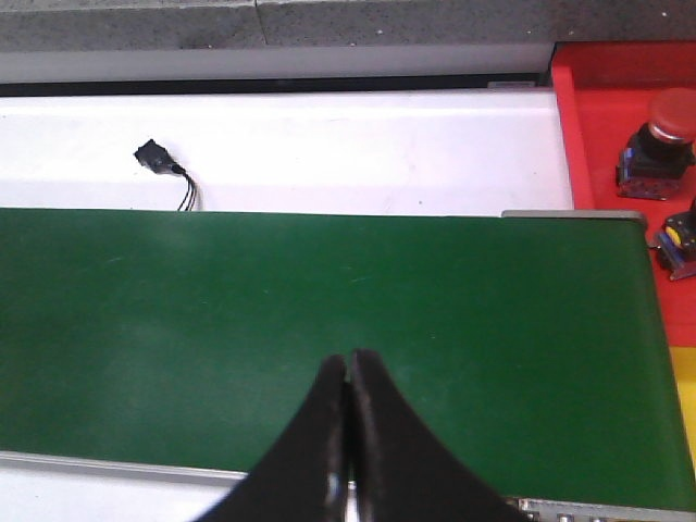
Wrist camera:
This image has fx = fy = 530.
The TCP must translate sideways to align with the small black connector at (153,157), by 15.4 cm left.
The depth of the small black connector at (153,157) is 42.7 cm.
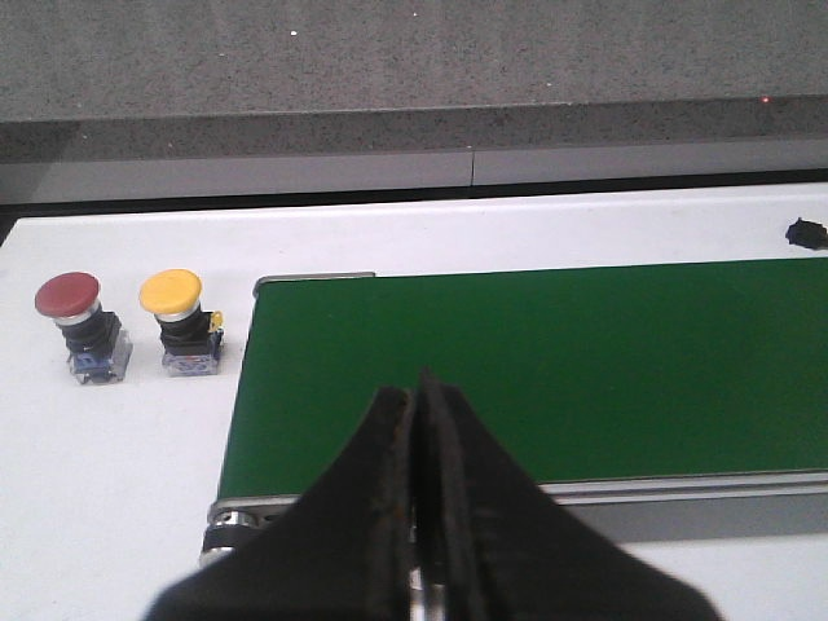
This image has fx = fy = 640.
The TCP must translate sideways to align with the yellow button at (171,291), by 14.9 cm left.
The depth of the yellow button at (171,291) is 40.3 cm.
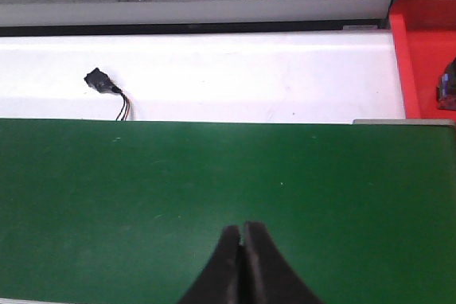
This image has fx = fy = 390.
The TCP must translate sideways to align with the small black connector at (97,80), by 15.6 cm left.
The depth of the small black connector at (97,80) is 42.7 cm.
